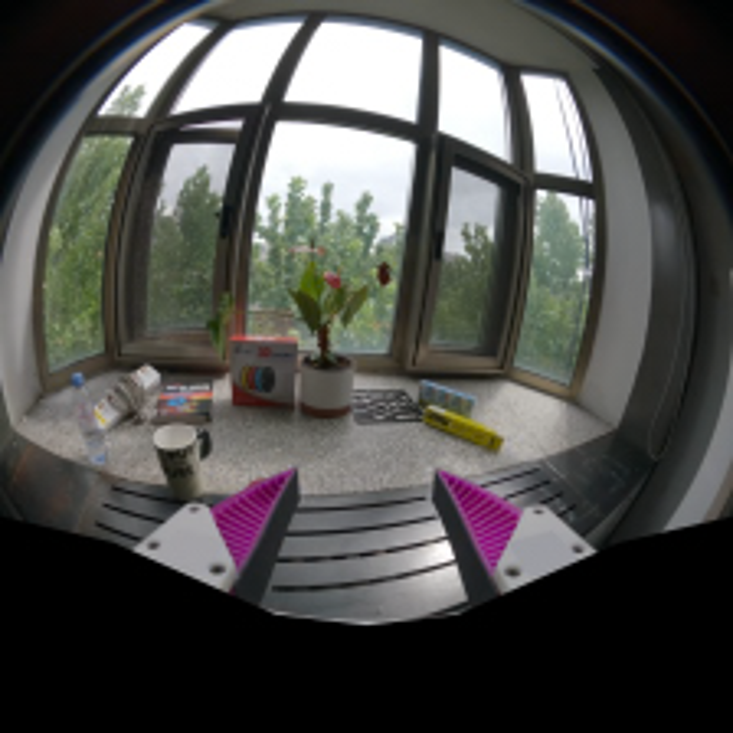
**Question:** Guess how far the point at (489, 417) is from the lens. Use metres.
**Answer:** around 0.966 metres

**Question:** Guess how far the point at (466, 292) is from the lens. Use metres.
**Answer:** around 1.271 metres

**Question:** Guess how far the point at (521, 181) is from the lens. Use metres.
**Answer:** around 1.064 metres

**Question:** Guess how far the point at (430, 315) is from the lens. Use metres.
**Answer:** around 1.178 metres

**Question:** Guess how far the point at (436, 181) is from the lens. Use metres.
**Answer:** around 0.990 metres

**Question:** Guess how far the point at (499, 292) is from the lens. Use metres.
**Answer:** around 1.314 metres

